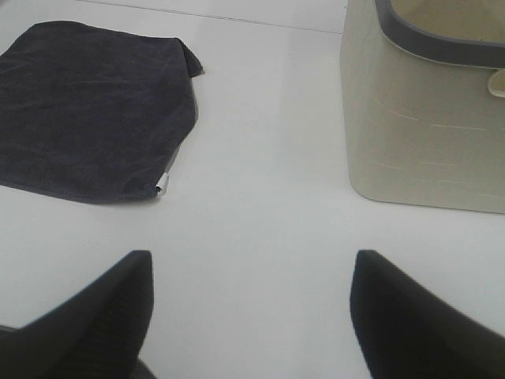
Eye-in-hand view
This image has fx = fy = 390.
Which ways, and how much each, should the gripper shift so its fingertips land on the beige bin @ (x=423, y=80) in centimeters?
Approximately 13.9 centimeters to the right, 3.0 centimeters up and 21.7 centimeters forward.
